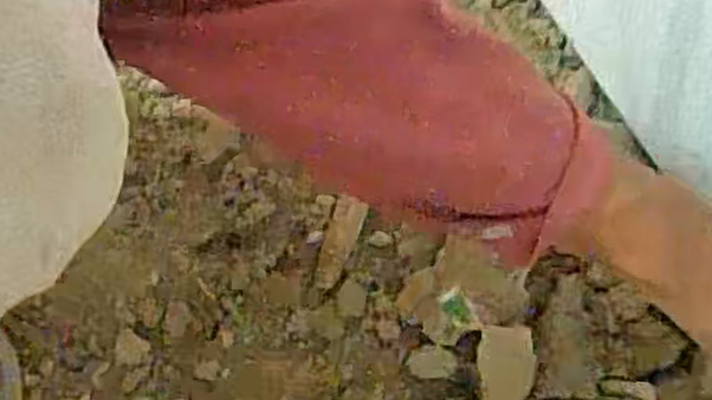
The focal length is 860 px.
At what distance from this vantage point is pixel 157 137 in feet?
1.80

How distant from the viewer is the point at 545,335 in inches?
20.22

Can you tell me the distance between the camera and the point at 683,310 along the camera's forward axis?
0.40 metres

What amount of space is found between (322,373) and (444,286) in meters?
0.09

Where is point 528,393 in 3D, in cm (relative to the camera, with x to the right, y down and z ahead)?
(10.1, 11.4, 50.6)

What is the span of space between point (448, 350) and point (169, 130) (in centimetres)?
22.5

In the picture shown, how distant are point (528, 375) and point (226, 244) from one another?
199mm

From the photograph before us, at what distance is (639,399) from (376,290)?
165mm

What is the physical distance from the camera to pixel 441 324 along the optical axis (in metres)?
0.52

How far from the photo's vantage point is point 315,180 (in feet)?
1.78

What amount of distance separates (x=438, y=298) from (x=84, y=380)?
21.8 centimetres

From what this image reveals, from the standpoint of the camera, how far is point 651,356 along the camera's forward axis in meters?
0.51

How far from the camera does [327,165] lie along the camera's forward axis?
0.55 m

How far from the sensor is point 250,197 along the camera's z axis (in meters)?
0.54

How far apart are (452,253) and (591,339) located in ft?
0.32

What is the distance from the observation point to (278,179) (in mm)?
543

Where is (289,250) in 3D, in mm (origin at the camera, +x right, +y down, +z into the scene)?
(-42, 31, 531)

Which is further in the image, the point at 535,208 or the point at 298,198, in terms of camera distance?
the point at 298,198

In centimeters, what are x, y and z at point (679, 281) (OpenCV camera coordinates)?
(14.8, 3.7, 39.7)

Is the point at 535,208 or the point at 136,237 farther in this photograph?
the point at 136,237
